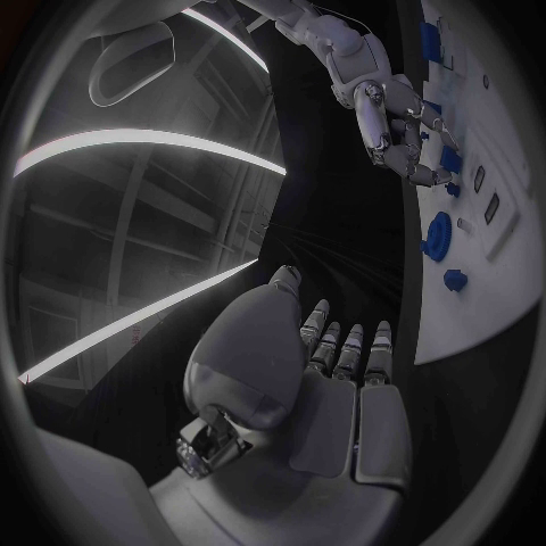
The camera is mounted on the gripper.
**Question:** Depth of pixel (x=141, y=267) from the viewer?
1. 106 cm
2. 172 cm
**Answer:** 2

**Question:** Need to know the nearer one: pixel (x=185, y=139) or pixel (x=139, y=272).
1. pixel (x=139, y=272)
2. pixel (x=185, y=139)
**Answer:** 2

**Question:** Out of pixel (x=190, y=243) and pixel (x=320, y=245), which is closer in?
1. pixel (x=320, y=245)
2. pixel (x=190, y=243)
**Answer:** 1

